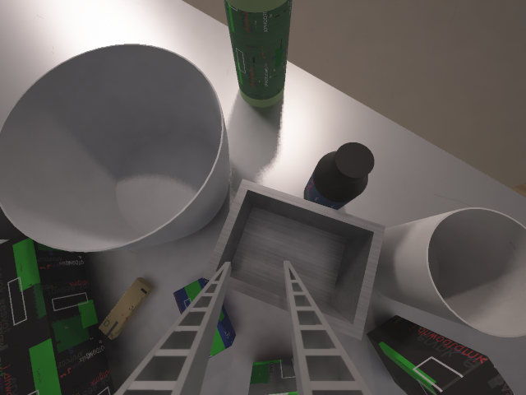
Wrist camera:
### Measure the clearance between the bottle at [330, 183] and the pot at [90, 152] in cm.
8.0

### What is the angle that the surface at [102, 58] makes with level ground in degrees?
87

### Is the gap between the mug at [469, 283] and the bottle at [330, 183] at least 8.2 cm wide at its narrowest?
No.

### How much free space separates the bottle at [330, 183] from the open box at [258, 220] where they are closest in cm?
1.0

